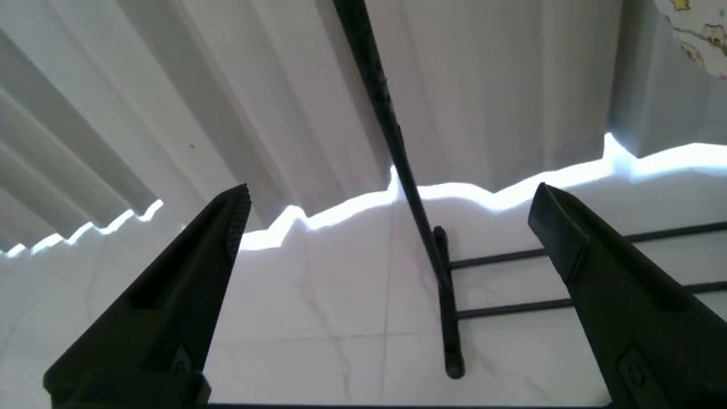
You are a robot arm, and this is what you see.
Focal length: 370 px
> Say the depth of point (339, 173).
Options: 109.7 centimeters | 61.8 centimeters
109.7 centimeters
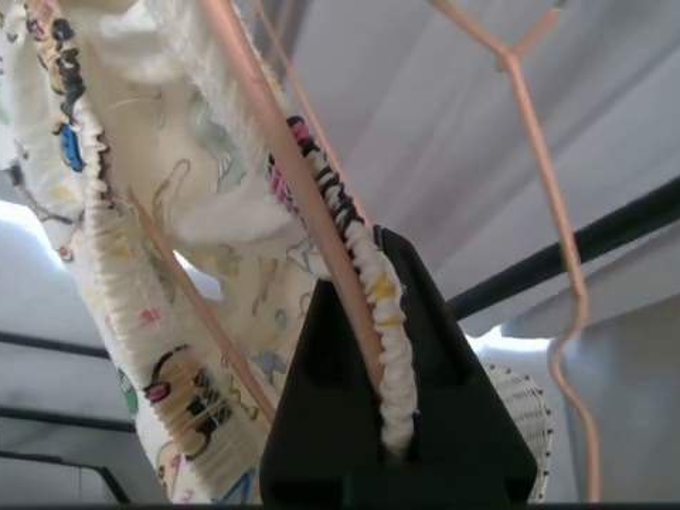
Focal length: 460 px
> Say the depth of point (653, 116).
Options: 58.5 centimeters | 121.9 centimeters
58.5 centimeters
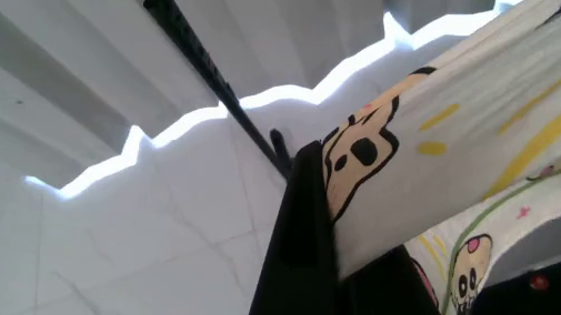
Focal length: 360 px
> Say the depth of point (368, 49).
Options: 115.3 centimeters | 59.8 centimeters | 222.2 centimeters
115.3 centimeters
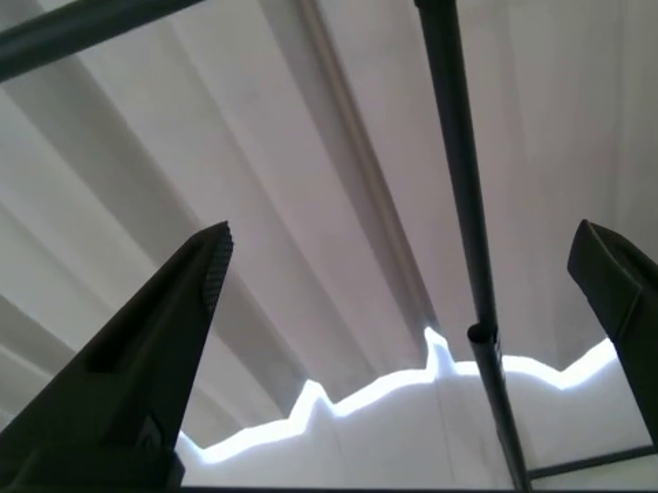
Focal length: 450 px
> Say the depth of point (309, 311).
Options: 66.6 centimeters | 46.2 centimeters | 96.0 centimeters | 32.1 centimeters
96.0 centimeters
